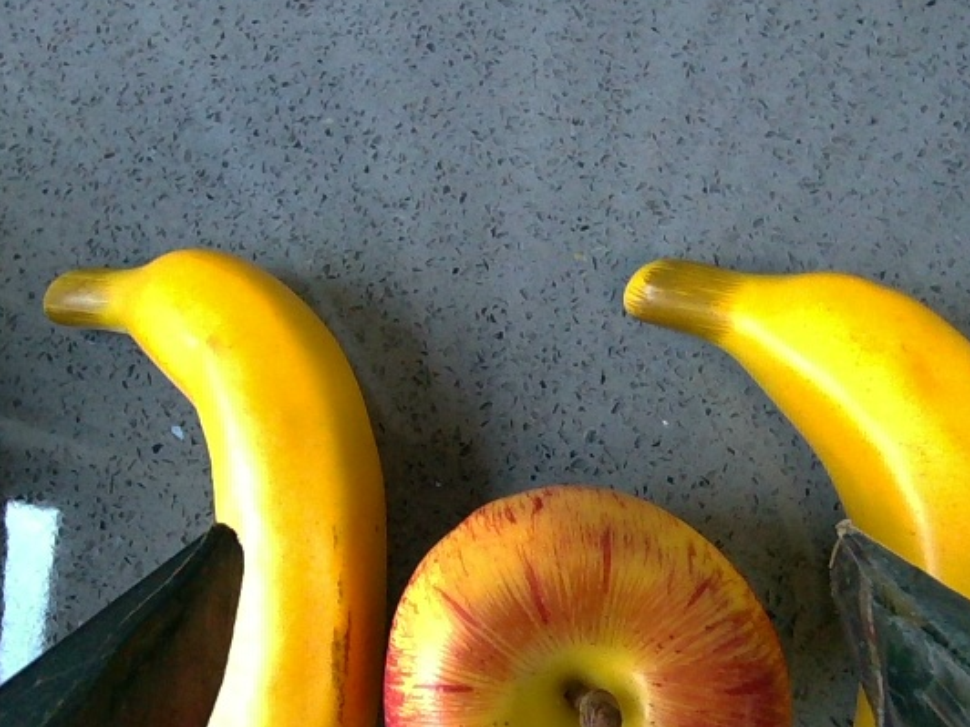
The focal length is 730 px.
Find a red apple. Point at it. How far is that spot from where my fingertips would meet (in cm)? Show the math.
Where the fingertips would meet: pixel (527, 549), depth: about 10.2 cm
Red apple: pixel (588, 660), depth: about 11.7 cm
Ahead = object depth - fingertip depth = 11.7 - 10.2 = 1.5 cm
Right of the fingertips: about 1.1 cm
Down from the fingertips: about 2.1 cm
Straight-line distance = sqrt(ahead^2 + right^2 + down^2) = sqrt(1.5^2 + 1.1^2 + 2.1^2) = 2.8 cm
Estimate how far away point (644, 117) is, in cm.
22.0
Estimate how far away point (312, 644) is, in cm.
14.6
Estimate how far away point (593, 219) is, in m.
0.21
